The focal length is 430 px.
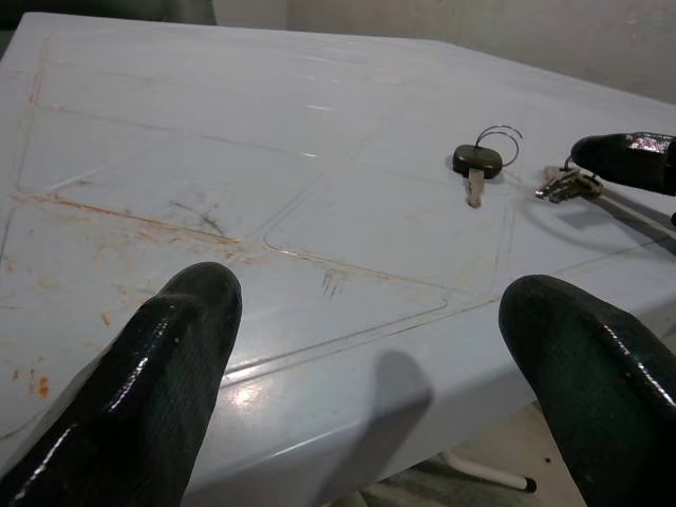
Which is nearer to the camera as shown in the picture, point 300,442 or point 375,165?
point 300,442

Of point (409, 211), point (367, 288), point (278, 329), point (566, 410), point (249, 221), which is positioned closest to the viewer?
point (566, 410)

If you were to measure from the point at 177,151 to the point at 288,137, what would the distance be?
81 millimetres

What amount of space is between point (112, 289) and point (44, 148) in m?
0.148

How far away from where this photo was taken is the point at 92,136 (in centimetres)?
27.1

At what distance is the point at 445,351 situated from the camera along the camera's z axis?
5.91 inches

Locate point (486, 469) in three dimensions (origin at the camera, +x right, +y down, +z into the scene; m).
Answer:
(0.274, 0.419, 0.822)

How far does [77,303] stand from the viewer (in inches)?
5.76

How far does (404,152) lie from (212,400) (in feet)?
0.852

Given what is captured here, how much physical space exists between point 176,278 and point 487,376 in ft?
0.356

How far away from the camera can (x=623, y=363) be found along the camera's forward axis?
0.066m

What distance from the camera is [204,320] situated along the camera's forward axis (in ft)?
0.258

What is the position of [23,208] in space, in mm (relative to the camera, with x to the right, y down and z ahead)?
(-145, -20, 191)

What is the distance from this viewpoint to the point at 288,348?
143mm

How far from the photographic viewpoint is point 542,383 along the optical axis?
8.6 cm

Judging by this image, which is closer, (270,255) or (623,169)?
(270,255)

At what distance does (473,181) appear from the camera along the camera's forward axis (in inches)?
10.95

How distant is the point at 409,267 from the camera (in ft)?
0.632

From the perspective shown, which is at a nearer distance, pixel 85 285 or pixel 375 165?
pixel 85 285

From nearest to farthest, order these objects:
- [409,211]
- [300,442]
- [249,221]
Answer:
[300,442]
[249,221]
[409,211]

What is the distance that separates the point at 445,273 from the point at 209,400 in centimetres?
13.2

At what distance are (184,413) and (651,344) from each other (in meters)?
0.077

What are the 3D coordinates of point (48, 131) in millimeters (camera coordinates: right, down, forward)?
(-187, -77, 268)
